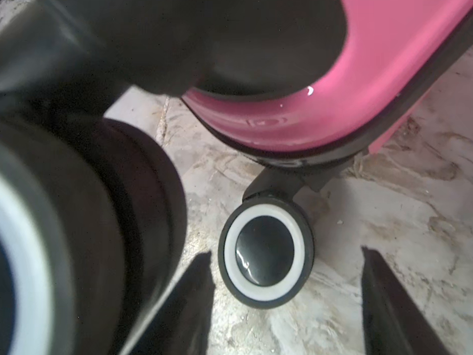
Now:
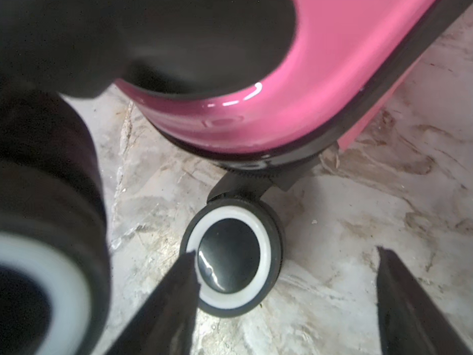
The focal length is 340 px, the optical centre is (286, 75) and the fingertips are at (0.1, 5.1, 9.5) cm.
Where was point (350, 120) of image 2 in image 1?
[382, 124]
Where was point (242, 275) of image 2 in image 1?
[277, 269]
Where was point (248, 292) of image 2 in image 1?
[283, 286]
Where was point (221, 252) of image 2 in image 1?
[257, 247]
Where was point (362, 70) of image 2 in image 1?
[396, 79]
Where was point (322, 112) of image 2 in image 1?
[358, 116]
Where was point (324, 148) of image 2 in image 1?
[358, 151]
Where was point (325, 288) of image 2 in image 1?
[350, 286]
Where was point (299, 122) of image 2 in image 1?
[337, 124]
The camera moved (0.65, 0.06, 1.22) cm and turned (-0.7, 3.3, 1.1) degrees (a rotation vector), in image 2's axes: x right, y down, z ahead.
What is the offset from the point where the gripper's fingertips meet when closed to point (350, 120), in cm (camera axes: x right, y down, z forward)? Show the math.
In image 1: (382, 124)
Lens distortion: small, but non-square pixels can throw off triangulation
Estimated depth ≈ 10.9 cm
Right of the camera = (x - centre x) * depth / focal length = (350 - 286) * 10.9 / 340 = 2.1 cm
Down from the camera = (y - centre y) * depth / focal length = (120 - 75) * 10.9 / 340 = 1.4 cm
Offset = (right, down, depth) - fingertips = (2.1, 1.4, 10.9) - (0.1, 5.1, 9.5) = (2.0, -3.7, 1.4) cm
Is that point where the fingertips would close? no
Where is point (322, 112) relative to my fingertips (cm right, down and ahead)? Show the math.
In image 1: (358, 116)
Lens distortion: small
With the camera's turn undone = (358, 116) rotated by (0.7, -3.3, -1.1) degrees = (338, 110)
Shift in x = 338 - 322 = 16 px
Pixels from centre = 338 - 286 = 52 px
Depth = (focal length * move right - pixels from centre * move ahead) / shift = (340 * 0.65 - 52 * 1.22) / 16 = (221 - 63.44) / 16 = 157.56 / 16 = 9.8 cm
Right of the camera = (x - centre x) * depth / focal length = (322 - 286) * 9.8 / 340 = 1.0 cm
Down from the camera = (y - centre y) * depth / focal length = (112 - 75) * 9.8 / 340 = 1.1 cm
Offset = (right, down, depth) - fingertips = (1.0, 1.1, 9.8) - (0.1, 5.1, 9.5) = (0.9, -4.0, 0.3) cm
Is that point where the fingertips would close? no
